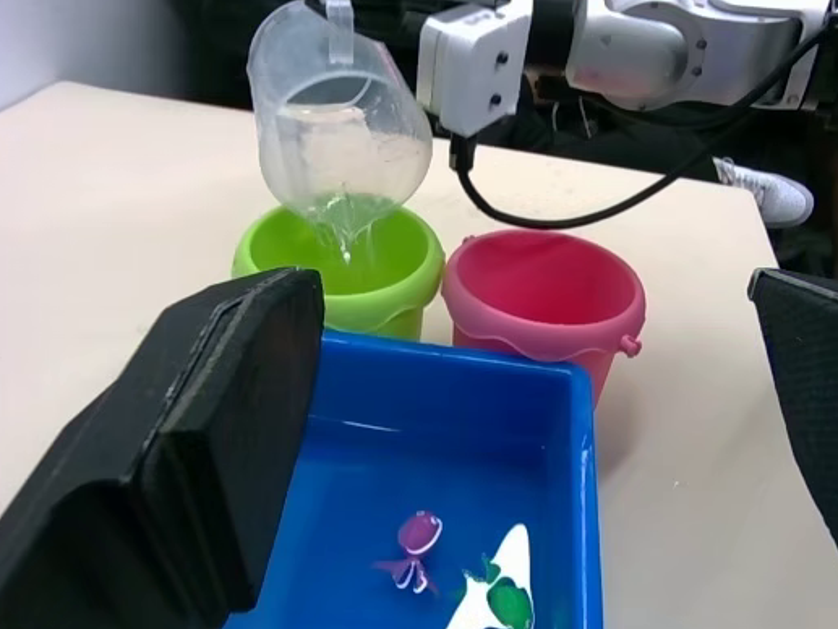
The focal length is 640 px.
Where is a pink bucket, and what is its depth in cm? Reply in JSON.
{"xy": [535, 294], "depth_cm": 38.3}
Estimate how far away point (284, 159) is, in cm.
31.3
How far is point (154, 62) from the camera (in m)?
0.836
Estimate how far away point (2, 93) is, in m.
0.647
